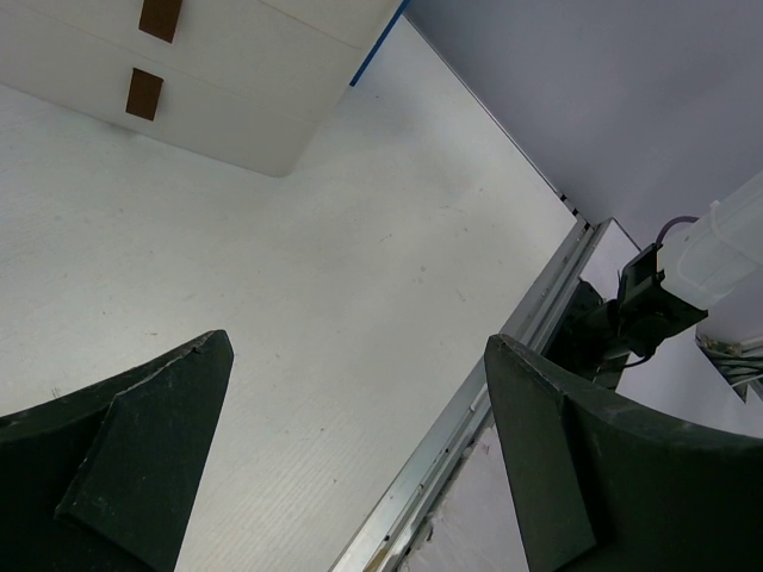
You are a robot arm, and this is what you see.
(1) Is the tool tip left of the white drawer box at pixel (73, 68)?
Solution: no
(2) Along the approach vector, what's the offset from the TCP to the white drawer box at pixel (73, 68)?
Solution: The approach depth from the fingertips to the white drawer box at pixel (73, 68) is about 243 mm.
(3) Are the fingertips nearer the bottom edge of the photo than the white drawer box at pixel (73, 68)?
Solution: Yes.
